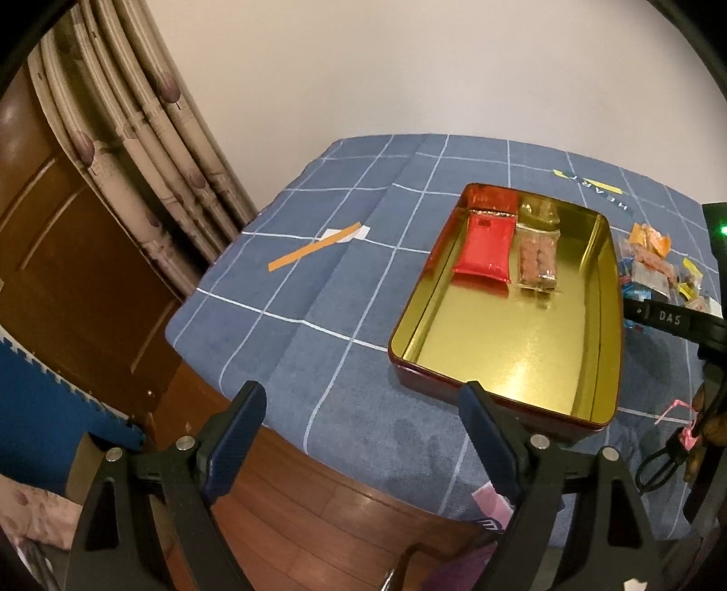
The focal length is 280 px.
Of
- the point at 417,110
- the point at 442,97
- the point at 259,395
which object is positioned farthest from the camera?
the point at 417,110

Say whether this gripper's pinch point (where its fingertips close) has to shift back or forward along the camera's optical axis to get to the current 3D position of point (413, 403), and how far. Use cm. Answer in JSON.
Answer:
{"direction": "forward", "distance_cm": 8.5}

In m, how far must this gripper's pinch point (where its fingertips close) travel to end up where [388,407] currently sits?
0.102

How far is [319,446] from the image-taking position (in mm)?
214

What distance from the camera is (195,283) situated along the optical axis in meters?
0.878

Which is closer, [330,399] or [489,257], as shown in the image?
[330,399]

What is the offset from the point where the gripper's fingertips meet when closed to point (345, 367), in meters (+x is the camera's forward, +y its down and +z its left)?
(0.119, 0.018, 0.015)

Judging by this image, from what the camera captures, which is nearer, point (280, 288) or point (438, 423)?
point (438, 423)

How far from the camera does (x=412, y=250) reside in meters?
0.314

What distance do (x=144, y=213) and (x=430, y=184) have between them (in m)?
0.832

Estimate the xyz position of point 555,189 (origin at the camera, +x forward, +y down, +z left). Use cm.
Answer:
(32.1, -18.1, -29.2)

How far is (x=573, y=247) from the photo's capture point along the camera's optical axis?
0.833 feet

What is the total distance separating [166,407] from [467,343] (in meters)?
1.207

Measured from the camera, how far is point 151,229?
0.673m

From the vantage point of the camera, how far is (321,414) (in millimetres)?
228

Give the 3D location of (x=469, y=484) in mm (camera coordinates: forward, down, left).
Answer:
(164, 128, -78)

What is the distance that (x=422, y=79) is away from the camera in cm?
40.6

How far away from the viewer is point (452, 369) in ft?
0.726

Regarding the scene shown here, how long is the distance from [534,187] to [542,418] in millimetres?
348

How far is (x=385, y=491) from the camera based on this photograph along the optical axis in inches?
7.19

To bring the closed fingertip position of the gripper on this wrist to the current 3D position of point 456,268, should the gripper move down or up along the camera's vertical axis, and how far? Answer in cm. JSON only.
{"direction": "up", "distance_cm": 7.6}

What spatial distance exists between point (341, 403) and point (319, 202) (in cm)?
33.1

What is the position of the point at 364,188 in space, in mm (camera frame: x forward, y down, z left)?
(425, -196, -3)

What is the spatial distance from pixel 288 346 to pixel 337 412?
0.282 feet

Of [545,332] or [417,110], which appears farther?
[417,110]

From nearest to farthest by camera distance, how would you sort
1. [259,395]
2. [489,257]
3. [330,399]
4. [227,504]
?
1. [259,395]
2. [330,399]
3. [489,257]
4. [227,504]

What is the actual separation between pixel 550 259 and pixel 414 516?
678mm
